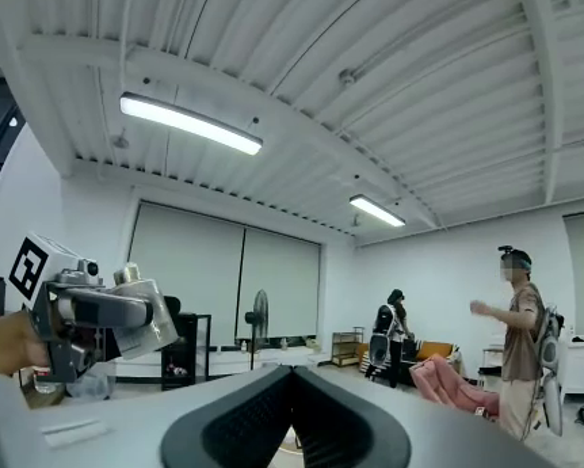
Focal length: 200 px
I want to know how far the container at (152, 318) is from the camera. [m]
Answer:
Around 0.176 meters.
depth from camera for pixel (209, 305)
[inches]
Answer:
Depth: 120.9 inches.
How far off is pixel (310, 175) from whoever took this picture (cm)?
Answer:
278.1 centimeters, roughly.
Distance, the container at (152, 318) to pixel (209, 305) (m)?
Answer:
Around 3.314 meters.
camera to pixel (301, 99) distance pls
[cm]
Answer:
Looks like 168.2 centimeters.
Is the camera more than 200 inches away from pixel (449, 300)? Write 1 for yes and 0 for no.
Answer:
0
